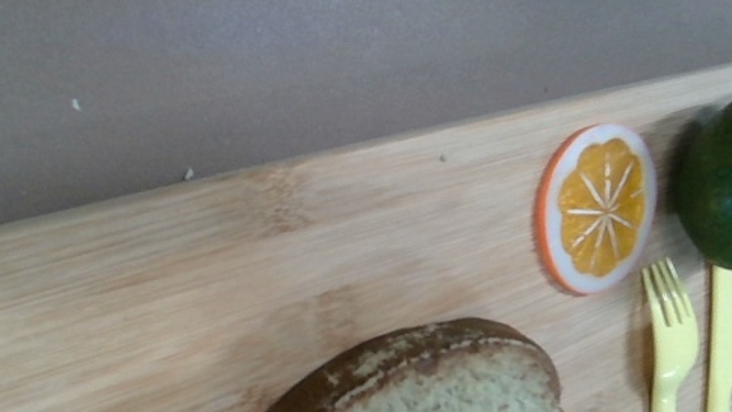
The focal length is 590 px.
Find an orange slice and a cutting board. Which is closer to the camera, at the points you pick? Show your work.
Orange slice: pixel (598, 187), depth: about 19.7 cm
Cutting board: pixel (61, 376), depth: about 13.4 cm
Comparison: 13.4 < 19.7
Closer to the camera: cutting board
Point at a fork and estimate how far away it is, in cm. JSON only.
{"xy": [672, 315], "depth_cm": 22.0}
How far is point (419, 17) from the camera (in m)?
0.175
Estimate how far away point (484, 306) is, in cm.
18.8
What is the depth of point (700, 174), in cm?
19.2
